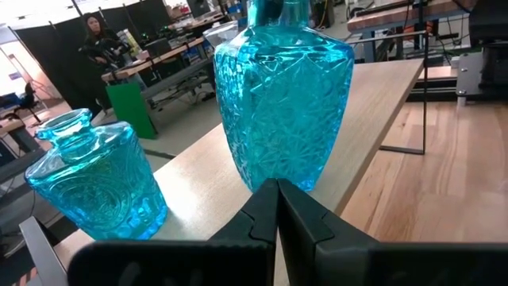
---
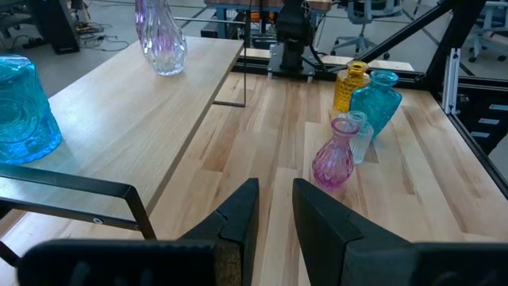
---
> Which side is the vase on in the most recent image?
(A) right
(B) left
(A)
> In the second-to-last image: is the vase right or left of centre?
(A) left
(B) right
(A)
